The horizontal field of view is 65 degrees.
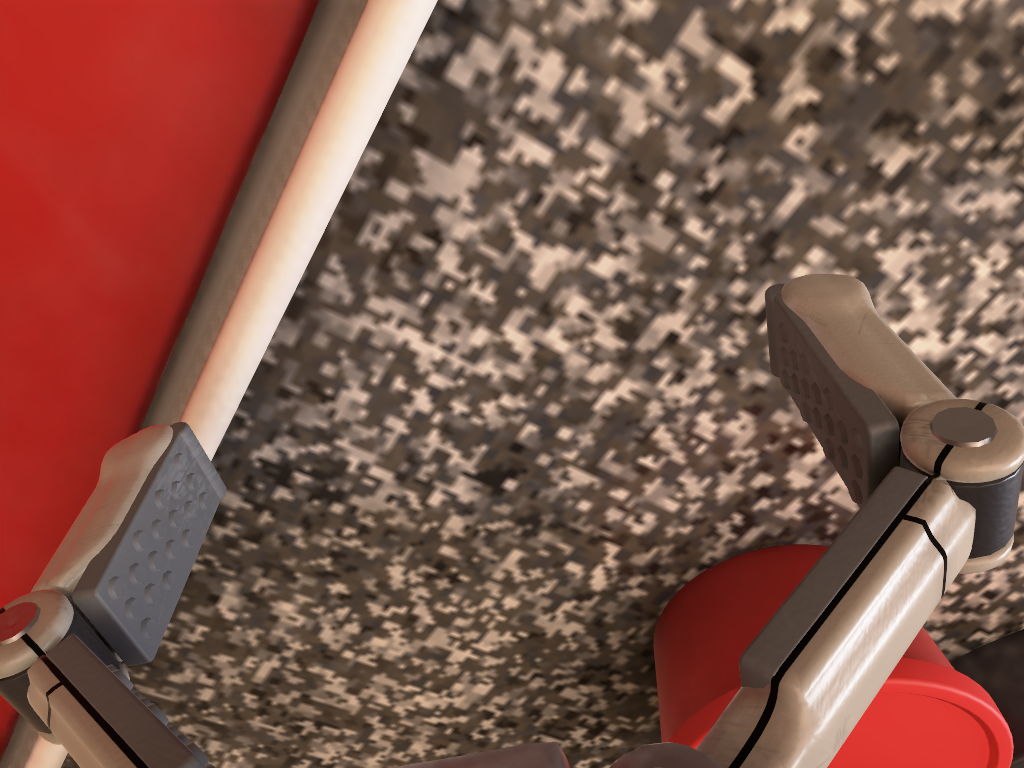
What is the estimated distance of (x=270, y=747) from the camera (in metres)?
0.349

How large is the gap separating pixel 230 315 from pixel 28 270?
71 millimetres

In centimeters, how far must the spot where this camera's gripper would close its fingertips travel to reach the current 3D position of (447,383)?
11.7

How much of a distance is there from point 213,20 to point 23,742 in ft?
0.999

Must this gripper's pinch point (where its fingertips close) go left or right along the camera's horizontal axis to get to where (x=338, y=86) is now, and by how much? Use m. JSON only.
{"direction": "left", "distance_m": 0.025}

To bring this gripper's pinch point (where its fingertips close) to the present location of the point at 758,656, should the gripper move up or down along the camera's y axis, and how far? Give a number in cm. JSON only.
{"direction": "down", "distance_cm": 2.3}

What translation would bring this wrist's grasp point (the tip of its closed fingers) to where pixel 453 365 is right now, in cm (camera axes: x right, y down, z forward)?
(-1.2, -0.7, 11.3)

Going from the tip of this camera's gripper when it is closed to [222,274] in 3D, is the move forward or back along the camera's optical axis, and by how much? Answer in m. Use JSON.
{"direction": "forward", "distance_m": 0.084}

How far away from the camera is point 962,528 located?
81mm

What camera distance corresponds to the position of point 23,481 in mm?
235

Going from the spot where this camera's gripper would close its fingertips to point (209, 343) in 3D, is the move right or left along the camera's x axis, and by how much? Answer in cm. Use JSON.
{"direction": "left", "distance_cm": 7.9}

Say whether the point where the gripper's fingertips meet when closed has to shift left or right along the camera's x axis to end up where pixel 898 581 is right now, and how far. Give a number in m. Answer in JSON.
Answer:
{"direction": "right", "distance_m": 0.042}

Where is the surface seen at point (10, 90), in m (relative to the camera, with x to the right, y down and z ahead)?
(-0.109, -0.064, 0.174)

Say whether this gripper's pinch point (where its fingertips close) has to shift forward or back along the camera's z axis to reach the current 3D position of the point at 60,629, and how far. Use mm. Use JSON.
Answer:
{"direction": "back", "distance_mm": 33}

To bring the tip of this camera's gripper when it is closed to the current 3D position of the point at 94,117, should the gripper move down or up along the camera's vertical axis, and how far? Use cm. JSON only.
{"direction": "up", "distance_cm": 6.0}

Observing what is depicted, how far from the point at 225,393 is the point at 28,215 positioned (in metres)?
0.070

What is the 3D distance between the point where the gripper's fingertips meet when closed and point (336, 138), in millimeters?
53

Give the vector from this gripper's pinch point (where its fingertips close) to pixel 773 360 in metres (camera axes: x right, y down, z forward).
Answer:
(0.046, -0.005, -0.006)

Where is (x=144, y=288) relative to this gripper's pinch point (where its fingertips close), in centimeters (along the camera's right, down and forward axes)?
(-8.7, -2.5, 7.2)

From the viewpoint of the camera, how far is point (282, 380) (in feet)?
0.796
